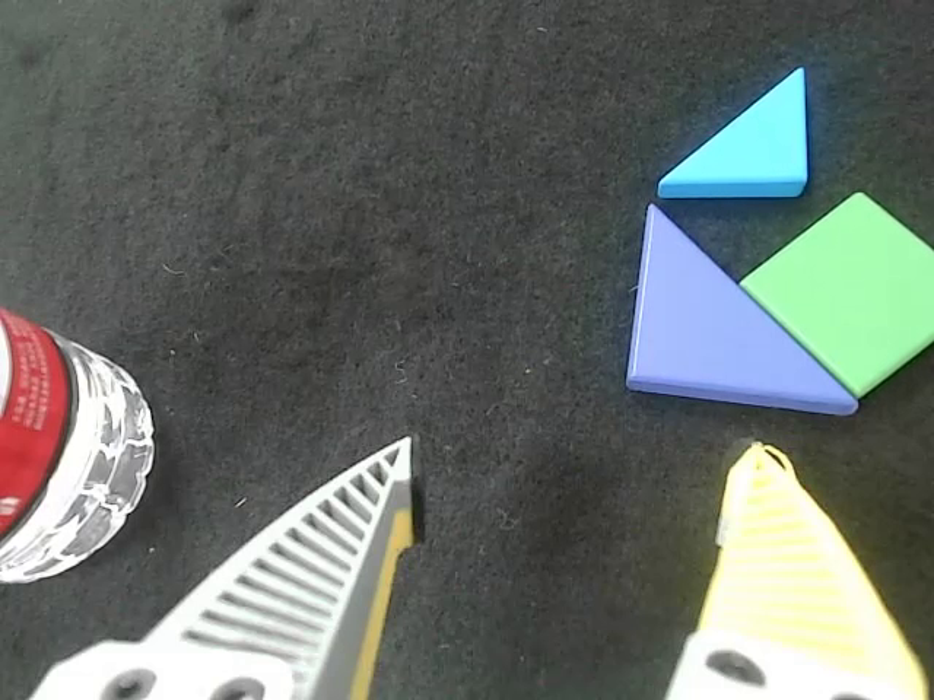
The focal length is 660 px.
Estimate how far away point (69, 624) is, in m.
0.17
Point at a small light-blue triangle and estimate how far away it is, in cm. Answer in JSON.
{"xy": [750, 146], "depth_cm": 16.2}
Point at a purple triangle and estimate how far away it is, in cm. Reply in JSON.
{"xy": [705, 337], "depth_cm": 14.7}
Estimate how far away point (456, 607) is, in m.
0.15
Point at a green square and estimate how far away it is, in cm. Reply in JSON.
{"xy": [851, 292], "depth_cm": 14.3}
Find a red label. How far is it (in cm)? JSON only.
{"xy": [26, 423], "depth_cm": 13.3}
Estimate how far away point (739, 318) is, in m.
0.15
